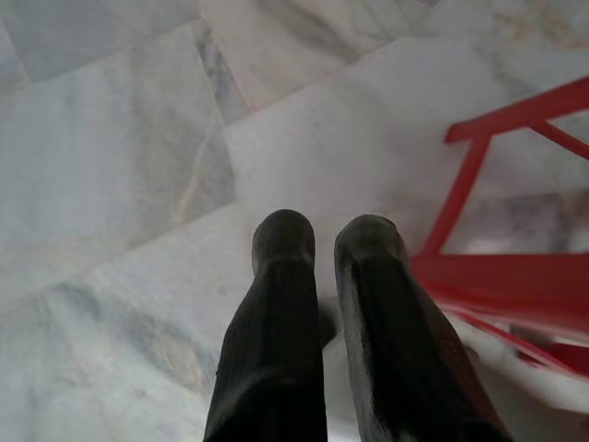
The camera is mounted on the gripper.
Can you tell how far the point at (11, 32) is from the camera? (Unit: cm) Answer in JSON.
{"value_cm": 64.8}

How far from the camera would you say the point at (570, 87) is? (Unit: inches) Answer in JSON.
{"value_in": 17.0}

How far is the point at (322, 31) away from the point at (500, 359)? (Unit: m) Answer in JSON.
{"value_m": 0.673}

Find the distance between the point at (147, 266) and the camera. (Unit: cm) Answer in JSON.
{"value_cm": 63.1}

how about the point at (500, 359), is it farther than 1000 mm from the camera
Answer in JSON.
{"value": false}

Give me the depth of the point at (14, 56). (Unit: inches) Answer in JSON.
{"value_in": 25.4}

